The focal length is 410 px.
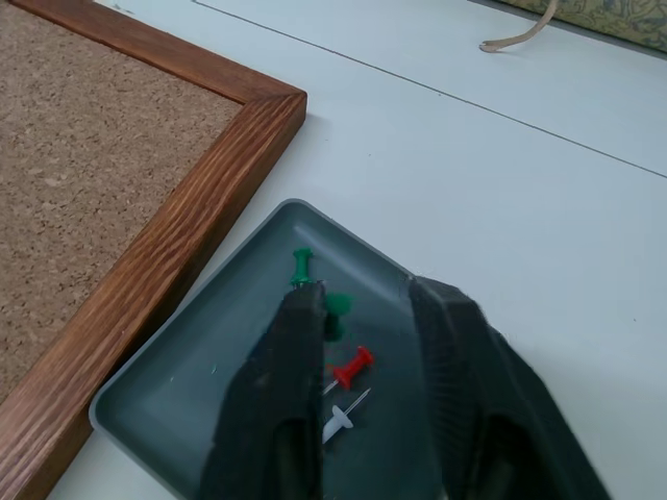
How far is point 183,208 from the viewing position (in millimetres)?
134

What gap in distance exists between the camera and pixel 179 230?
0.428ft

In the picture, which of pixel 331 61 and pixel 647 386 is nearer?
pixel 647 386

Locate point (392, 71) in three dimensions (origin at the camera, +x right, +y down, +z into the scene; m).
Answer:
(0.031, -0.089, 0.202)

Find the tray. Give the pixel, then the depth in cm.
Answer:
(189,386), 11.9 cm

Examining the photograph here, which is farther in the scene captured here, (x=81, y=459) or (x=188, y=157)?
(x=188, y=157)

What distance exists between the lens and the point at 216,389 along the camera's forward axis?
0.120m

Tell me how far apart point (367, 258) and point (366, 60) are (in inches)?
4.56

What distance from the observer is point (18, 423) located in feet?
0.331

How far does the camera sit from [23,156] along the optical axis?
0.454 feet

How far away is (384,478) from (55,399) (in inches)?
3.55

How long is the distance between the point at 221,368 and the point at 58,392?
42 millimetres

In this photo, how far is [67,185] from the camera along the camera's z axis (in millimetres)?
135

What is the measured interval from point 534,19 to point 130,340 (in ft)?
0.931

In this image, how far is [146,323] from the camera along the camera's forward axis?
11.8cm

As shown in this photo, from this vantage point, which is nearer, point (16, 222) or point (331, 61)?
point (16, 222)

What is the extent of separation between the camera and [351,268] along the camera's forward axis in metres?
0.142

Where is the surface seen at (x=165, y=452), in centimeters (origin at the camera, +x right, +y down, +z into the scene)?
(-4.5, 5.5, 11.1)
